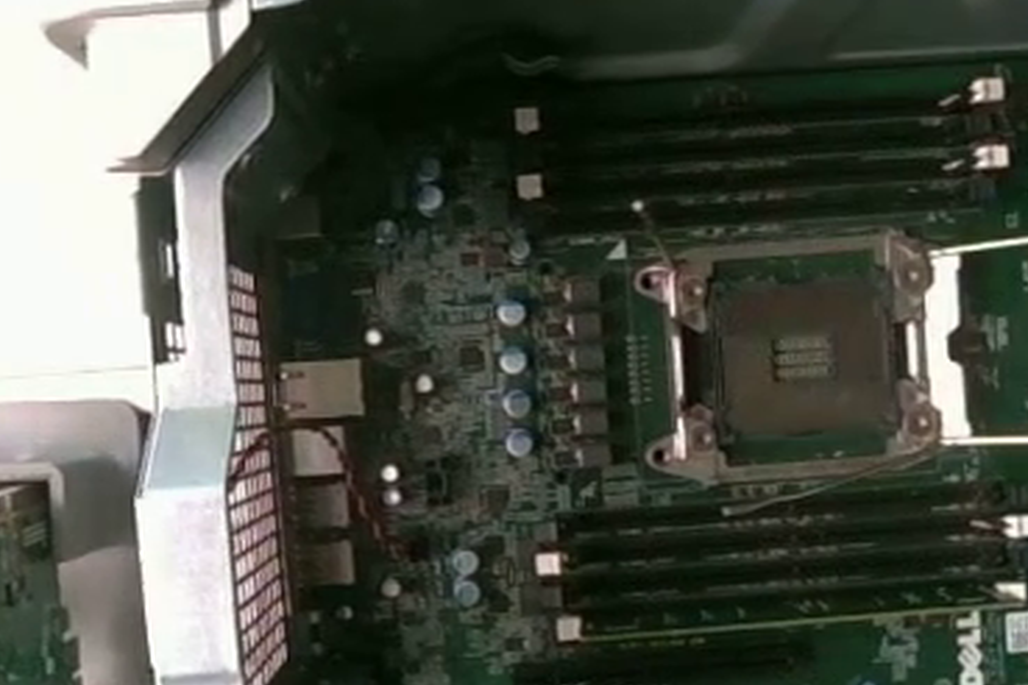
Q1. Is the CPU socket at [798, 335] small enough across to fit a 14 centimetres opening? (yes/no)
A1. yes

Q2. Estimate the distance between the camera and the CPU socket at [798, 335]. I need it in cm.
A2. about 35.0 centimetres

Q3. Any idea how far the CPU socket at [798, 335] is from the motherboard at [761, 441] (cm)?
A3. about 3.6 centimetres

